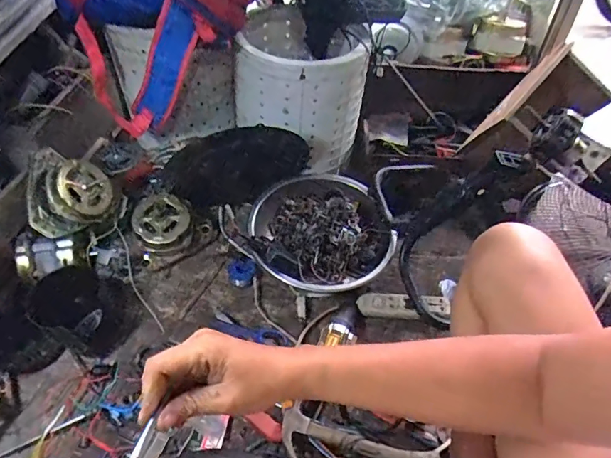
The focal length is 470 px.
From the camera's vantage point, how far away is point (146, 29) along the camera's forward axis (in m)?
0.857

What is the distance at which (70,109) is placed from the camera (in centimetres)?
94.9

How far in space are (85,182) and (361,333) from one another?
57.9 centimetres

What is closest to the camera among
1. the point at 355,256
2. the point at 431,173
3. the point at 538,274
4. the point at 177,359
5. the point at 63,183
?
the point at 177,359

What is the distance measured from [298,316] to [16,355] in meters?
0.487

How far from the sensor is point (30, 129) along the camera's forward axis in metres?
0.904

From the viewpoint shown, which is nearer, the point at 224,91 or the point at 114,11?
the point at 114,11

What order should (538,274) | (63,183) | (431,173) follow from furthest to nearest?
(431,173)
(63,183)
(538,274)

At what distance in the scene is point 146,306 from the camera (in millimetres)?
892

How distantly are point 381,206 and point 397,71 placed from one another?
313 millimetres

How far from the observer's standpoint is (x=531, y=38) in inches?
45.07

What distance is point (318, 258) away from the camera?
3.060ft

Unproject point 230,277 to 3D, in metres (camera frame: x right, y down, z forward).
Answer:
(-0.153, 0.099, 0.963)

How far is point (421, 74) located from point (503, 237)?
0.624m

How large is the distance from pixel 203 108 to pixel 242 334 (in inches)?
18.98

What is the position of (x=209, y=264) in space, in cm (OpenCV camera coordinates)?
(-19.9, 7.3, 98.7)

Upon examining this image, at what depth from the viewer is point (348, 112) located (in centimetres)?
96.8

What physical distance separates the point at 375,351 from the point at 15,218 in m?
0.740

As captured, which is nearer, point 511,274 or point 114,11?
point 511,274

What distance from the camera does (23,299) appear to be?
832mm

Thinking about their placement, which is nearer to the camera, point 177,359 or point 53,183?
point 177,359

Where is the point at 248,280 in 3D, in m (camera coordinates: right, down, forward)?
(-0.114, 0.104, 0.953)

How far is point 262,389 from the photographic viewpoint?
37.3 cm
